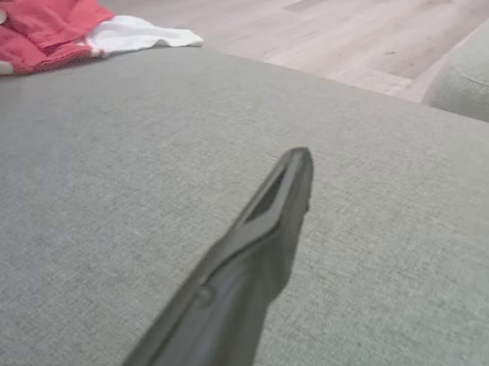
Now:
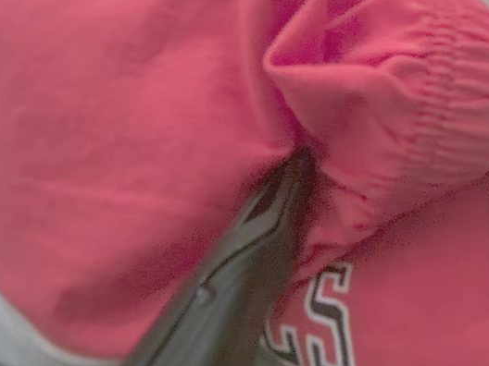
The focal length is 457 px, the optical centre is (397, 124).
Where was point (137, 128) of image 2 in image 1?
hidden
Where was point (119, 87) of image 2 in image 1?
hidden
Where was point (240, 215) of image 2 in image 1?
on the gripper
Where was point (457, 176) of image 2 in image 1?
out of view
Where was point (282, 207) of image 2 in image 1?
on the gripper
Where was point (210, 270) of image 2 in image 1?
on the gripper
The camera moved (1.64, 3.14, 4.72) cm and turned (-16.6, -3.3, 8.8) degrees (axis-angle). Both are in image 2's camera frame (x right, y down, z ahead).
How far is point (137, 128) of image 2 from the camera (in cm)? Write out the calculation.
In image 1: hidden, so can't triangulate
Depth ~ 9.1 cm
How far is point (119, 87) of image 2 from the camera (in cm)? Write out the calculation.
In image 1: hidden, so can't triangulate
Depth ~ 9.3 cm
